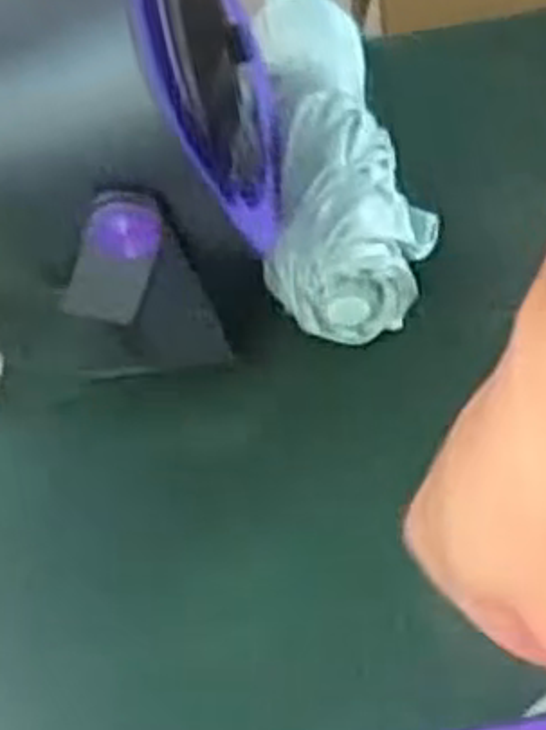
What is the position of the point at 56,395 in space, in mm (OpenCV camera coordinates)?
(-101, 14, 579)

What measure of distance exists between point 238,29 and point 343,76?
7.6 cm

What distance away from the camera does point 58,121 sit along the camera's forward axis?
493 mm

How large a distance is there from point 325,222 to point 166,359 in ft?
0.323

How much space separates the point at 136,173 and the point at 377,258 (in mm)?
112

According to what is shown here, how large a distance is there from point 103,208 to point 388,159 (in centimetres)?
16.3

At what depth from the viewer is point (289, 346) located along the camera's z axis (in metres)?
0.572

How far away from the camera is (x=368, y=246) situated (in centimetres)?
54.1

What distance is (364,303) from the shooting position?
1.804 feet

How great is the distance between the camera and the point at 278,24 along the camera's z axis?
2.114 feet

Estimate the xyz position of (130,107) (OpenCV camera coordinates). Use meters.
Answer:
(-0.057, -0.103, 0.489)

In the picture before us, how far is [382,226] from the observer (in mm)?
550

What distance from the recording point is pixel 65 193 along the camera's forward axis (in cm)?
51.4

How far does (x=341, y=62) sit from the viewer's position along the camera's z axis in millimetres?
615

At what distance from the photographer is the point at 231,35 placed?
544mm

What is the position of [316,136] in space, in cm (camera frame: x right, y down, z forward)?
(2.1, -10.9, 57.2)
